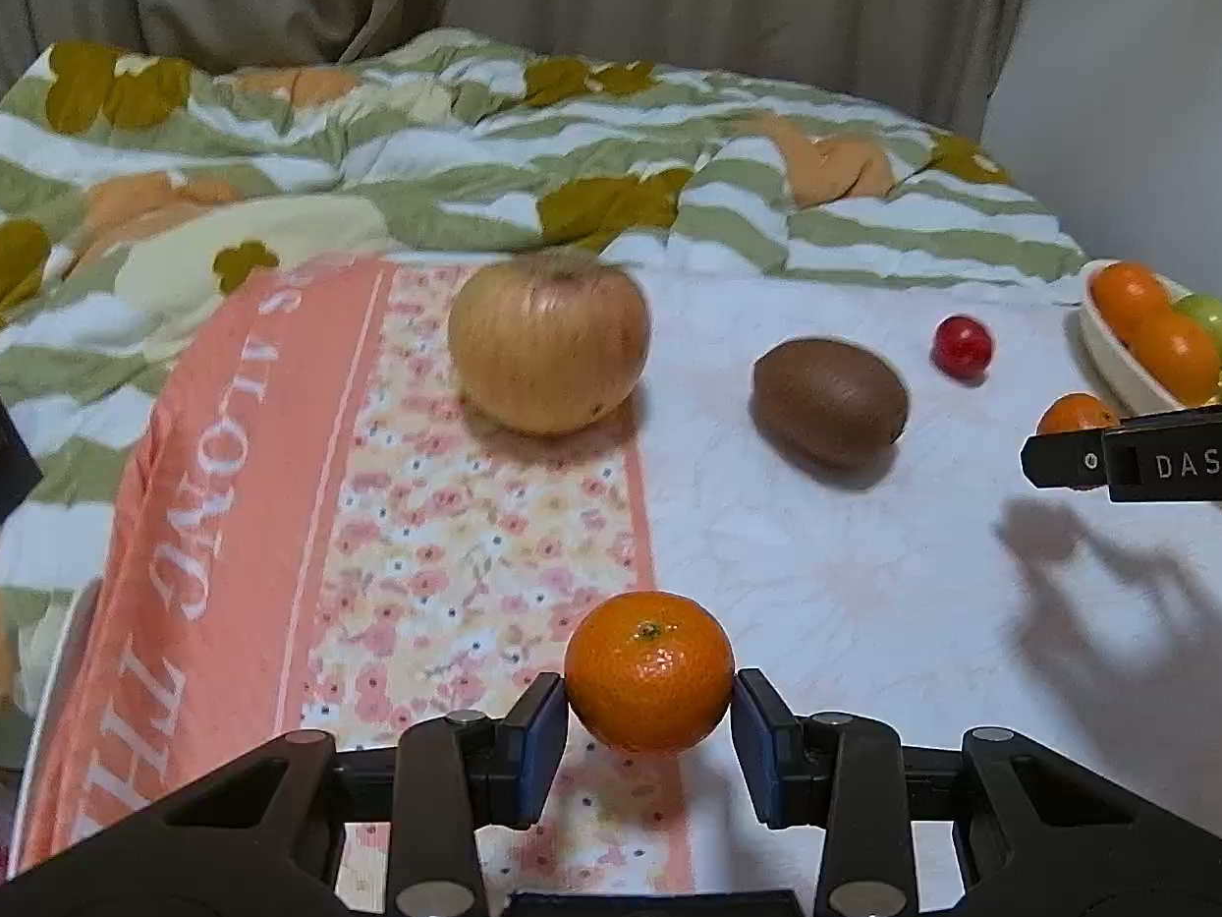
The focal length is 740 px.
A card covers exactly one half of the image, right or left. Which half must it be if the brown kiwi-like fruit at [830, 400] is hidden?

right

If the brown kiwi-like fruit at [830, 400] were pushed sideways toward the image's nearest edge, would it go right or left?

right

